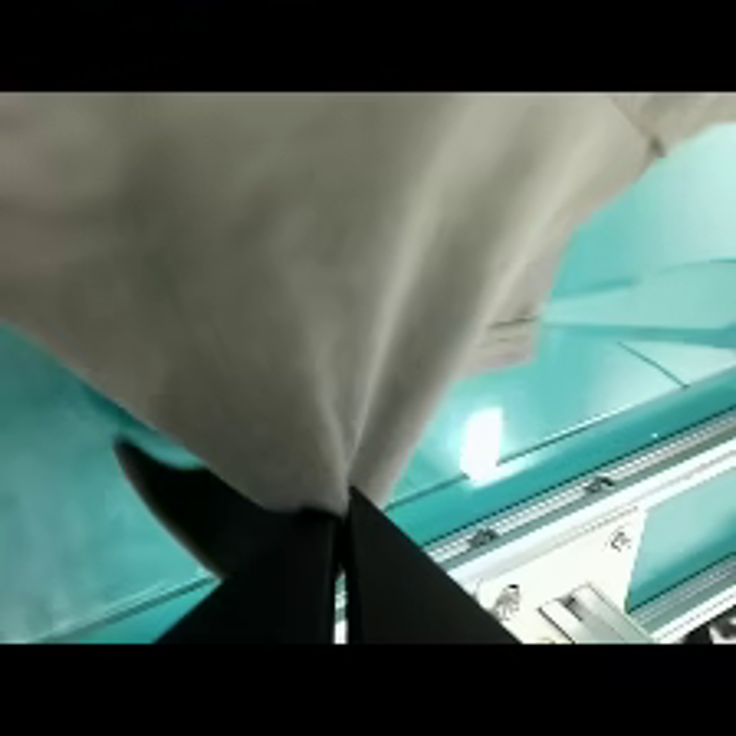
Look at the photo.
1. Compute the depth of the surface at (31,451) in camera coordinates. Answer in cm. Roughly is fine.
22
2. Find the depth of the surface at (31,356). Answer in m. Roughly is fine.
0.21
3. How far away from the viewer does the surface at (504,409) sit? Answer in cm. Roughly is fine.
33
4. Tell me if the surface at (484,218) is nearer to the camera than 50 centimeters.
Yep
